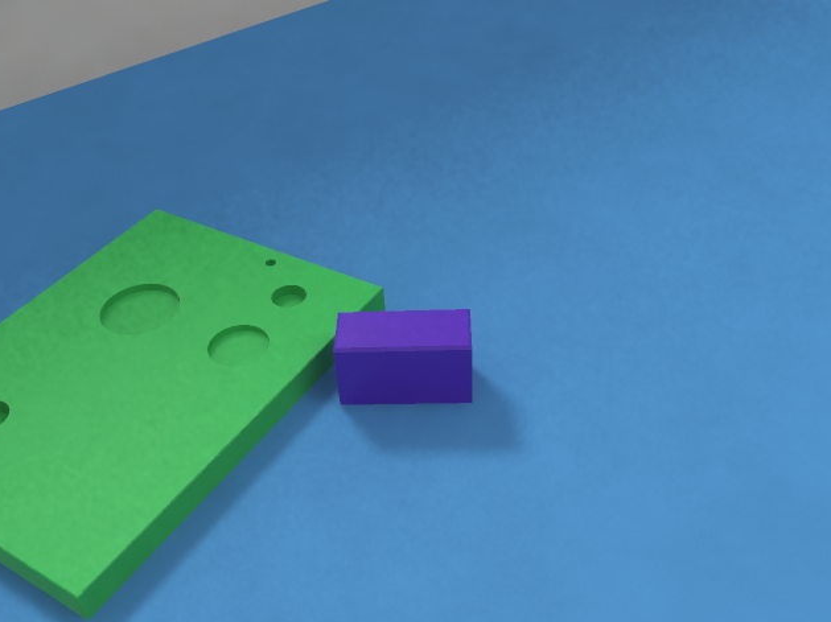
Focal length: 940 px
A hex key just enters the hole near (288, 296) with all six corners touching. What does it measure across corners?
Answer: 1.8 centimeters
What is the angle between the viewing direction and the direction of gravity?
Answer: 50°
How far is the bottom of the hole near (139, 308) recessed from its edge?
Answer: 0.4 centimeters
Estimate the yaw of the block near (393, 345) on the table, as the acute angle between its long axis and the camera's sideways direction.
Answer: 1°
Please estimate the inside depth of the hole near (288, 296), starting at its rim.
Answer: 0.6 centimeters
